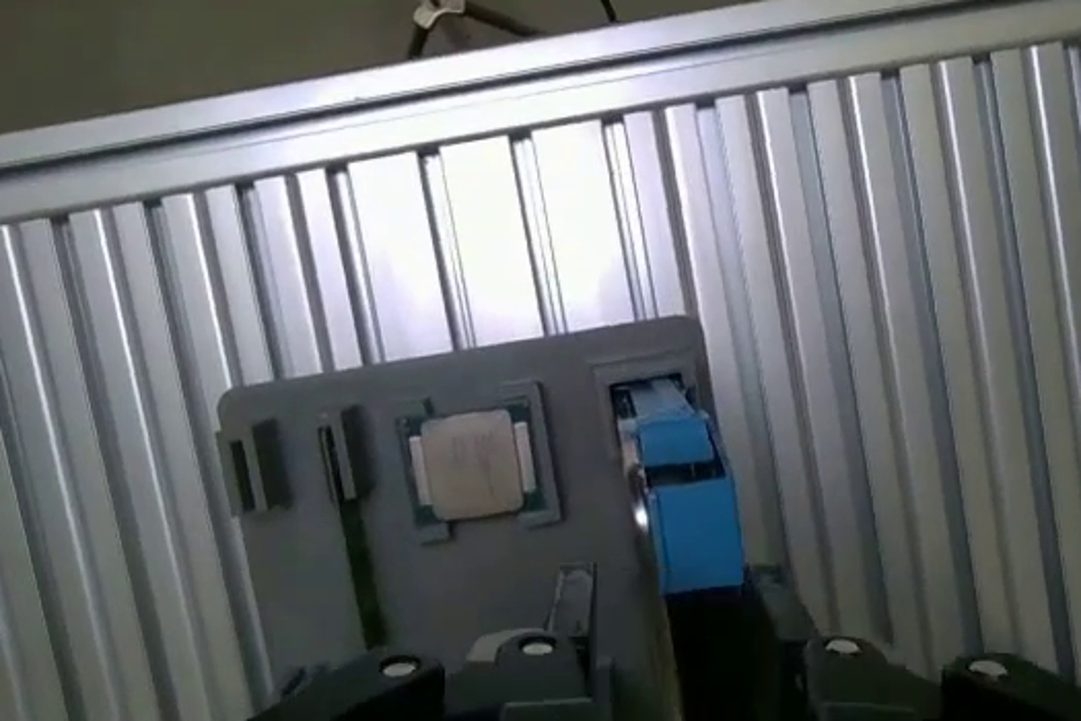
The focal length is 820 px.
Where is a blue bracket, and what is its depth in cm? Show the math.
Location: (688, 485)
Endpoints: (646, 494), (730, 475)
Size in pixels = √((730 - 646)² + (494 - 475)²) = 86 px
Physical size ≈ 2.1 cm
Depth = focal length · physical size / size in pixels = 820 · 2.1 / 86 = 20.0 cm
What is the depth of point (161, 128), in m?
0.34
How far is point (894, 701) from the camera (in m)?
0.11
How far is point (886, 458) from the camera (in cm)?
35.2
